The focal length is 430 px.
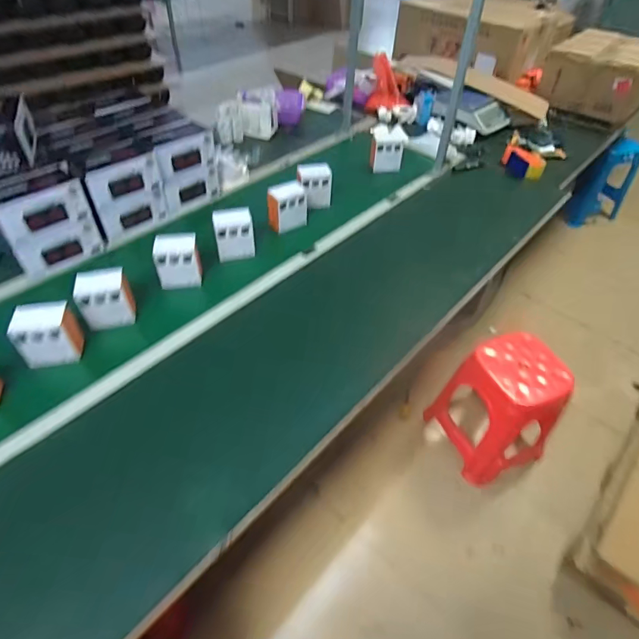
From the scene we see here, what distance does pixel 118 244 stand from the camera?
1156 millimetres

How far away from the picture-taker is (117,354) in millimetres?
973

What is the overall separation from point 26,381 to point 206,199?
703 millimetres

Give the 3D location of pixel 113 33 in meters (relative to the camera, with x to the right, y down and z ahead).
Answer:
(-0.811, -1.127, 1.682)

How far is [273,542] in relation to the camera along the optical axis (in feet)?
4.21

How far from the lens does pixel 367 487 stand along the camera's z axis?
1.39m

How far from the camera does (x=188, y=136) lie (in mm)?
1174

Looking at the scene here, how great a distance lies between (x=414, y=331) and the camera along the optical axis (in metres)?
1.36

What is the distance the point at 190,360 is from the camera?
101.4 centimetres

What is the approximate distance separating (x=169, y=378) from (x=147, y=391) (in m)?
0.06

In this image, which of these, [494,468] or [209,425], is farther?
[494,468]

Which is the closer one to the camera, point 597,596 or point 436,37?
point 597,596

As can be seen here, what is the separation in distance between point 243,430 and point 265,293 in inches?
14.59

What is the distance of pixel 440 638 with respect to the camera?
3.768 feet

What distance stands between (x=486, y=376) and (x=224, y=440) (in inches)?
29.98

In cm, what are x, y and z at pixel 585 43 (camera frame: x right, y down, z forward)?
(110.3, -114.5, 177.1)

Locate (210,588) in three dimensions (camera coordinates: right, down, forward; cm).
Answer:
(-30.1, 74.1, 117.9)

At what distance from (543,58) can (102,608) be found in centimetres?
256.3

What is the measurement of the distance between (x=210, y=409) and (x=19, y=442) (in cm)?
40.3

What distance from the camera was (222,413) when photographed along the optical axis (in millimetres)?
1106

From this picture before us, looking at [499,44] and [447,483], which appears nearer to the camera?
[447,483]

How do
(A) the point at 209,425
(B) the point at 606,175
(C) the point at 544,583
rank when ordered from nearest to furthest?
1. (A) the point at 209,425
2. (C) the point at 544,583
3. (B) the point at 606,175

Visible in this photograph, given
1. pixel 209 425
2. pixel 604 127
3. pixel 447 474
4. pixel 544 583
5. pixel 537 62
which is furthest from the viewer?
pixel 537 62
